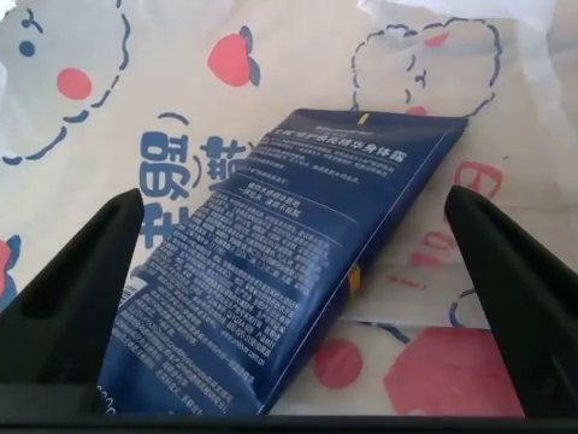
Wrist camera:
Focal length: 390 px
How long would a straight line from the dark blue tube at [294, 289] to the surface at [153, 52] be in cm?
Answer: 12.9 cm
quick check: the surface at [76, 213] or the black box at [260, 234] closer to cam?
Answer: Black box not found
